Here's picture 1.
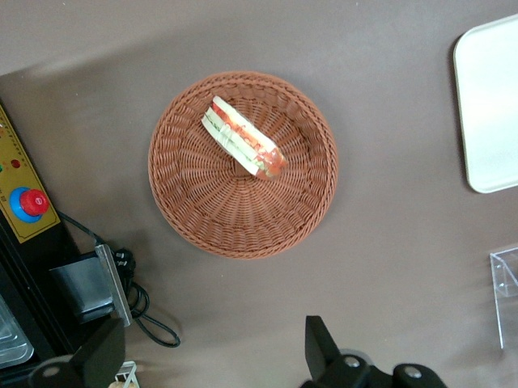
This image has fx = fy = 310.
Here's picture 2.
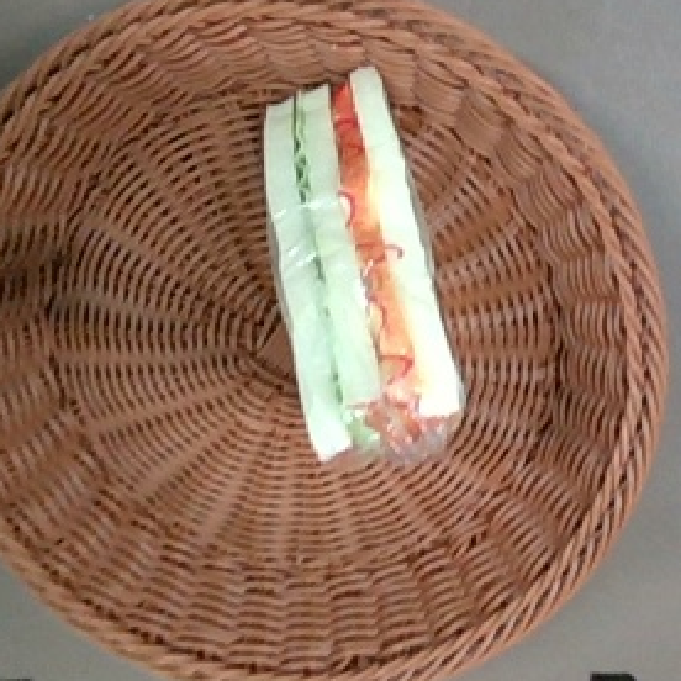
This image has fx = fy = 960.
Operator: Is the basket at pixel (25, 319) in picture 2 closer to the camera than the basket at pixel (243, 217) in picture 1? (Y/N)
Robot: Y.
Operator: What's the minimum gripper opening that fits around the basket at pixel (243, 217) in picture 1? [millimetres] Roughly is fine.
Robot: Approximately 295 mm.
